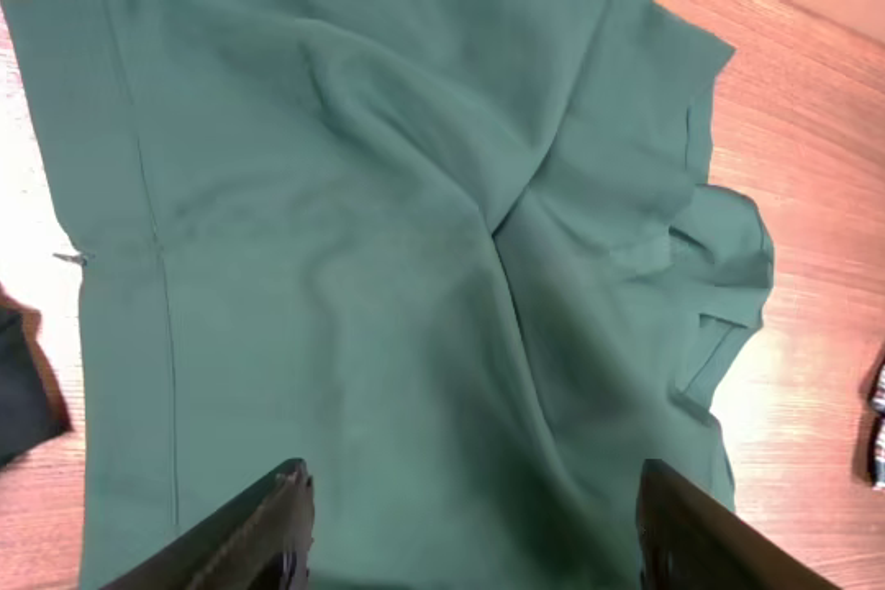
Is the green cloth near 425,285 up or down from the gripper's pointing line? Down
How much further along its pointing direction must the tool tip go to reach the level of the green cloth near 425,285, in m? 0.233 metres
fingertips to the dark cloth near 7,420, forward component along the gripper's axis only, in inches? 4.7 inches
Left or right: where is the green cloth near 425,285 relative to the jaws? Left
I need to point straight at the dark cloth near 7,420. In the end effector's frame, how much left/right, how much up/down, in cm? Left by 21.6 centimetres, down by 8.5 centimetres
